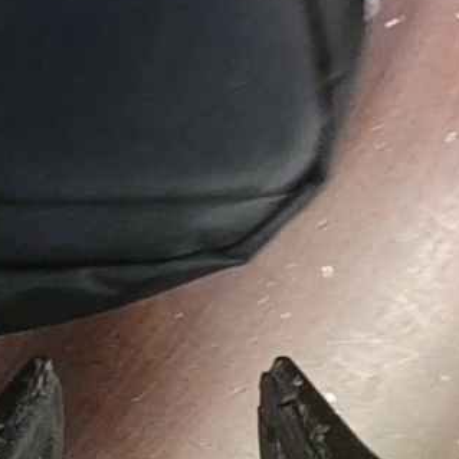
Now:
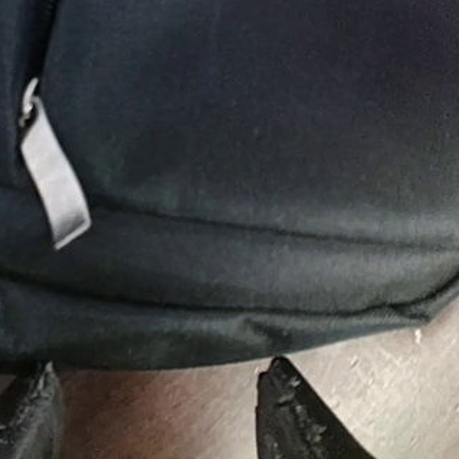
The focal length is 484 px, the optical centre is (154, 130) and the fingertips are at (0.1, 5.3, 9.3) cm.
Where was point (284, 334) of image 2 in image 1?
[126, 281]
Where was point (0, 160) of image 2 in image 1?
out of view
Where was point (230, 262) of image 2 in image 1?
[70, 230]
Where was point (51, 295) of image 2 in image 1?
out of view
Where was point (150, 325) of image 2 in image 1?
[27, 283]
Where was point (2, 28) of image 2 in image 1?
out of view
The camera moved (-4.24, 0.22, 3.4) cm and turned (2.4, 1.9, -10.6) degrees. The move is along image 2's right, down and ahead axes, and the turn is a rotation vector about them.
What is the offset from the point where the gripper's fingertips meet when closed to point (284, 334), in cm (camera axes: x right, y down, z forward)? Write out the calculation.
In image 1: (126, 281)
Lens distortion: large, but it has little effect on this depth
Without the rotation = (126, 281) rotated by (-2.4, -1.9, 10.6) degrees = (80, 295)
Shift in x = 80 - 284 = -204 px
Pixels from centre = 80 - 154 = -74 px
Depth = (focal length * move right - pixels from centre * move ahead) / shift = (484 * (-4.24) - (-74) * 3.4) / (-204) = (-2052.16 - (-251.6)) / (-204) = -1800.56 / (-204) = 8.8 cm
Right of the camera ≈ 2.6 cm
Down from the camera ≈ 4.0 cm
Offset = (right, down, depth) - fingertips = (2.6, 4.0, 8.8) - (0.1, 5.3, 9.3) = (2.5, -1.3, -0.5) cm
If I closed now, would that point be between the fingertips? maybe
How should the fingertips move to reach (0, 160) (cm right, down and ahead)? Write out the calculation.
In image 1: out of view, so can't triangulate
Depth ≈ 8.7 cm
Right of the camera = (x - centre x) * depth / focal length = (0 - 154) * 8.7 / 484 = -2.8 cm
Down from the camera = (y - centre y) * depth / focal length = (160 - 130) * 8.7 / 484 = 0.5 cm
Offset = (right, down, depth) - fingertips = (-2.8, 0.5, 8.7) - (0.1, 5.3, 9.3) = (-2.9, -4.8, -0.6) cm
If I closed now, would that point be between the fingertips? no
